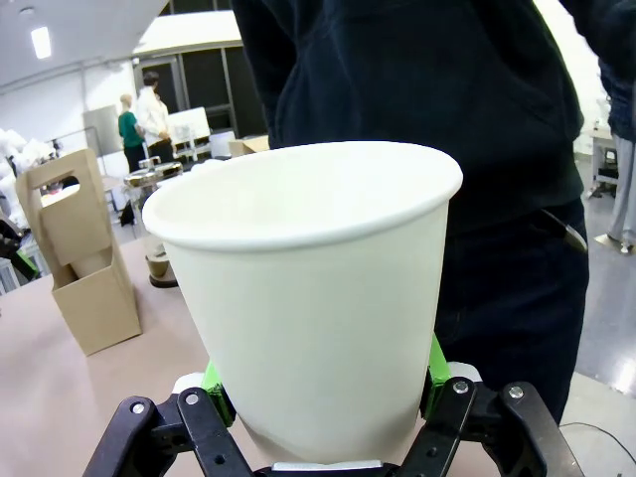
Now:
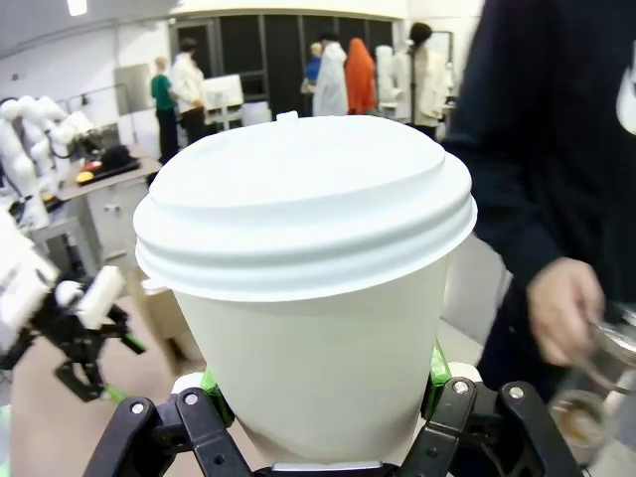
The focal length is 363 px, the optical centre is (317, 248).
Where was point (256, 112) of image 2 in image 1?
[224, 143]
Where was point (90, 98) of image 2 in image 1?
[61, 143]
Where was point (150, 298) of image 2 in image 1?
[45, 211]
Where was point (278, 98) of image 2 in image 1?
[246, 130]
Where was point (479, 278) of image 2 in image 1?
hidden
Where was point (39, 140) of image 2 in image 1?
[7, 173]
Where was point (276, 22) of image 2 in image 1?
[238, 54]
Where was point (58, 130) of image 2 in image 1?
[20, 156]
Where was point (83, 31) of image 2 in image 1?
[51, 76]
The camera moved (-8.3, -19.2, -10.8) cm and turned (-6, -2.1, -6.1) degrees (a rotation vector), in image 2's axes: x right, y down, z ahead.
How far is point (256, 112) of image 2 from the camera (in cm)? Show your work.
Same point in image 1: (224, 143)
Lens distortion: too large to triangulate
Depth by eye ≈ 459.4 cm
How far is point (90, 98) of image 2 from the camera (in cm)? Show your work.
Same point in image 1: (61, 143)
Lens distortion: too large to triangulate
Depth by eye ≈ 469.8 cm
